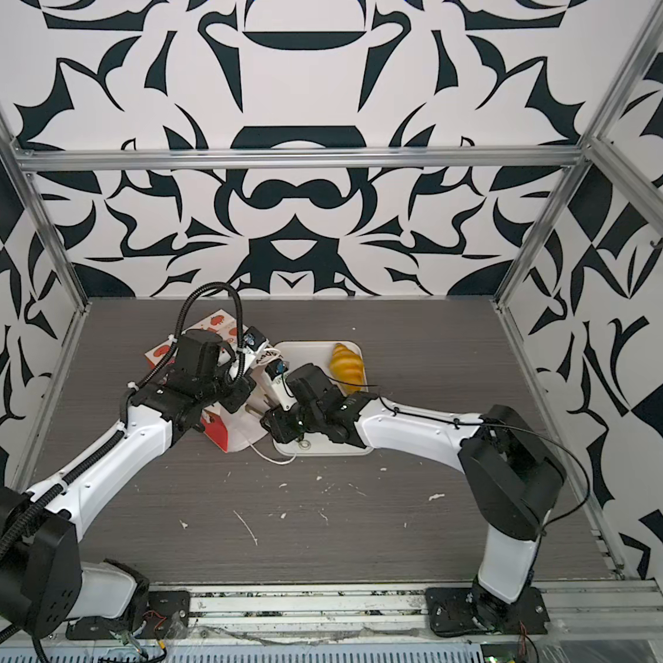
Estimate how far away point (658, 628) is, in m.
0.738
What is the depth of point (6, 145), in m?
0.919
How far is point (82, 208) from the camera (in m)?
1.061
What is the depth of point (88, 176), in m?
1.004
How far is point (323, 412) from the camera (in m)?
0.716
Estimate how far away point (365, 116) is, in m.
0.899
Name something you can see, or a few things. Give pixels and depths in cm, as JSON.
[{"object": "aluminium cage frame", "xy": [641, 608], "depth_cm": 77.0}]
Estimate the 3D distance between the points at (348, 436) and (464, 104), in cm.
70.3
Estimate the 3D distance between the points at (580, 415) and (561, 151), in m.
0.564
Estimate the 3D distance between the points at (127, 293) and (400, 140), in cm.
81.2
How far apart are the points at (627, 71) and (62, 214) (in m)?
1.194
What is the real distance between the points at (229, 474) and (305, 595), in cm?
26.5
